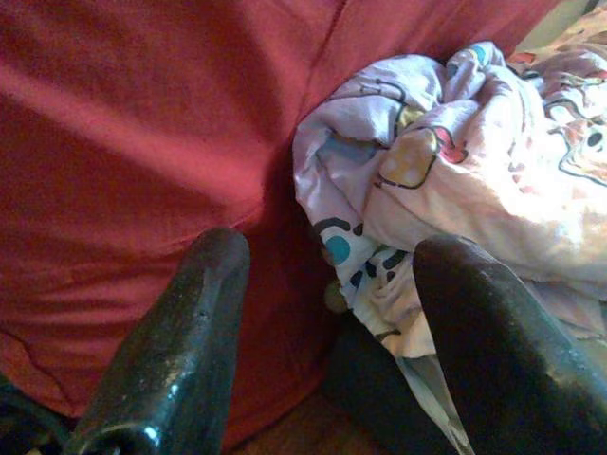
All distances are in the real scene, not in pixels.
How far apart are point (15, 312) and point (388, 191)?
11.59 inches

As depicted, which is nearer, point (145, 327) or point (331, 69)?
point (145, 327)

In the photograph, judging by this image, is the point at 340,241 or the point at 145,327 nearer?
the point at 145,327

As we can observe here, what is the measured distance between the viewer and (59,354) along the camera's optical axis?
1.050ft

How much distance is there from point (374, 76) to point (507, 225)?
0.693 feet

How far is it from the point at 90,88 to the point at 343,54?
0.223 metres

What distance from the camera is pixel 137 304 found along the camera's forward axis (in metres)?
0.329

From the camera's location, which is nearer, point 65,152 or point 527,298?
point 527,298

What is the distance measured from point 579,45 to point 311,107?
63.2 centimetres

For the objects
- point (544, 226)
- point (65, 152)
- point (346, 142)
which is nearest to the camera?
point (65, 152)

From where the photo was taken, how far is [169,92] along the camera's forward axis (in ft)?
0.698

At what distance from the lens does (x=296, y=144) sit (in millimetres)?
384

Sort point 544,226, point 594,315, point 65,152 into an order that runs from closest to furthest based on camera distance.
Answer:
point 65,152
point 544,226
point 594,315

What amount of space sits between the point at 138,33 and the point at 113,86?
0.029 meters

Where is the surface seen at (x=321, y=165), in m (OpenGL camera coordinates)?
(0.018, 0.060, -0.387)

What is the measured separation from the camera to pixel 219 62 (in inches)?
8.75

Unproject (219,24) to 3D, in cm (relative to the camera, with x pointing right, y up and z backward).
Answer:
(-4.4, 10.6, -20.2)

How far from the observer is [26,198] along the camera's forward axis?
0.205 meters

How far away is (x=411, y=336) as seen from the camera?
335 millimetres

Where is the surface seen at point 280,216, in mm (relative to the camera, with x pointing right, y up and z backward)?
(-25, 10, -414)

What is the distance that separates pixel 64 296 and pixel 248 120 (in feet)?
0.605

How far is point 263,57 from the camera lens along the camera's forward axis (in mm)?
247

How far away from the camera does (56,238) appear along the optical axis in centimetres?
23.7
